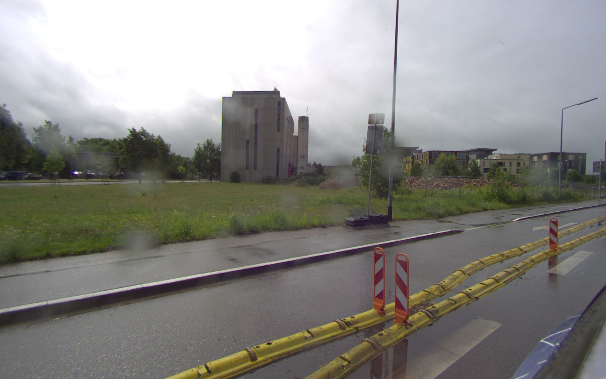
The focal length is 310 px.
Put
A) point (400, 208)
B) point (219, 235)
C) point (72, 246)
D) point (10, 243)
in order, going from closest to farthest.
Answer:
point (10, 243) < point (72, 246) < point (219, 235) < point (400, 208)

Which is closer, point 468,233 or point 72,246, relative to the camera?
point 72,246

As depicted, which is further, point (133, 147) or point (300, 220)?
point (133, 147)

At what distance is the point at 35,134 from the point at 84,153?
10346 mm

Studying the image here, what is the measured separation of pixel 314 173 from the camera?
245 feet

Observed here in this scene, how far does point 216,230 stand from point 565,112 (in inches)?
1344

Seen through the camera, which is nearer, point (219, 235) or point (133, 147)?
point (219, 235)

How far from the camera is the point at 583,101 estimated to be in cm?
2733

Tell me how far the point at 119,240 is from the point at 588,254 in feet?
32.5

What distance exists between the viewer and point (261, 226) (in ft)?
28.1

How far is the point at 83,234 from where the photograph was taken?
260 inches

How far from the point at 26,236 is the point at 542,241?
37.2 feet

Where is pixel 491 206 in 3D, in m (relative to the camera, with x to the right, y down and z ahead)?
(11.21, 1.13, 18.27)

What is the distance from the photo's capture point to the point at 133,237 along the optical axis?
6218mm

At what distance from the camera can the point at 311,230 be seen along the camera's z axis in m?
8.61

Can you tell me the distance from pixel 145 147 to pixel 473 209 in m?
57.0

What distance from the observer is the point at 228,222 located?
809 centimetres

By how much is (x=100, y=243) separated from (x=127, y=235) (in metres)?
0.46

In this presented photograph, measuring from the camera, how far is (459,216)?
46.8ft

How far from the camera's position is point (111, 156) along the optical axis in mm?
76327

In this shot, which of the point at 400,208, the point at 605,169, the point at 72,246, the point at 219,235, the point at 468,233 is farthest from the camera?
the point at 605,169

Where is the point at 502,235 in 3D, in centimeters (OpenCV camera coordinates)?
(604, 141, 930)

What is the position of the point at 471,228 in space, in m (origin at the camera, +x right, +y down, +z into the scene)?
(5.94, 1.43, 10.83)
